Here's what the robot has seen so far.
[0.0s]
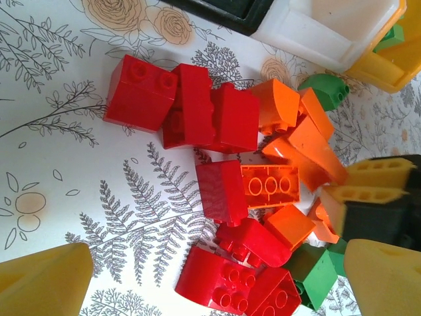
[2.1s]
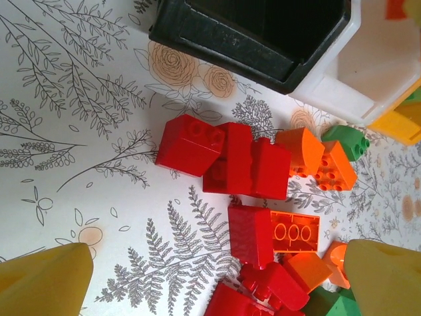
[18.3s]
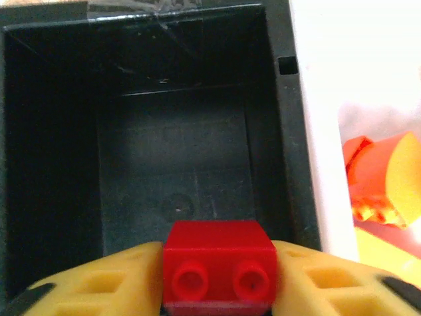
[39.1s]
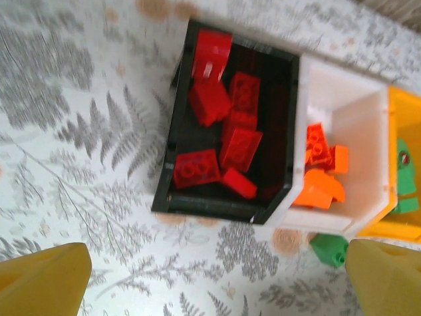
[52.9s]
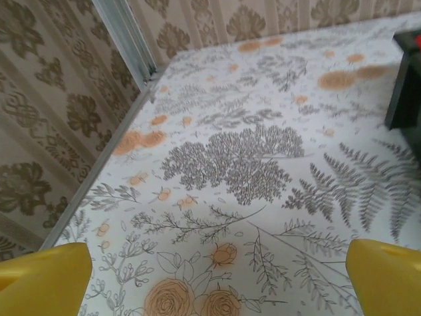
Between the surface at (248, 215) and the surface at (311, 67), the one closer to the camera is the surface at (248, 215).
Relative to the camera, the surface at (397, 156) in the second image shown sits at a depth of 379 millimeters.
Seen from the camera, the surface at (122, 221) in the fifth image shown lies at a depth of 261 millimeters.
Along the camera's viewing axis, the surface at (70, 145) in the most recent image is 383 millimeters out.
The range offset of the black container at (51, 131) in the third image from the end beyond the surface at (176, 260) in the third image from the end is 52 millimeters.
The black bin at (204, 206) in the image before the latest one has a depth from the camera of 253 millimeters.
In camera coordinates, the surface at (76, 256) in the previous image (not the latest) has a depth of 86 millimeters.
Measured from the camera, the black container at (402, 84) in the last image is 210 millimeters away.
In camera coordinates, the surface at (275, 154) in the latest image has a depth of 264 millimeters.
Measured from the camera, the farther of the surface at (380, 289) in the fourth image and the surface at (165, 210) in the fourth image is the surface at (165, 210) in the fourth image.
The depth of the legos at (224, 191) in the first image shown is 163 millimeters.
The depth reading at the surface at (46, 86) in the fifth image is 349 millimeters.
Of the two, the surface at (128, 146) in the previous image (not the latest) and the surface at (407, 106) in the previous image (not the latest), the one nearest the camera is the surface at (128, 146) in the previous image (not the latest).
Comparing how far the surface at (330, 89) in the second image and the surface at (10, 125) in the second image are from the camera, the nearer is the surface at (10, 125) in the second image.
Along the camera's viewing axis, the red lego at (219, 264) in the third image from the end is 72 millimeters out.
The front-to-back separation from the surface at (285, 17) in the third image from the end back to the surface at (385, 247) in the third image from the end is 34 millimeters.
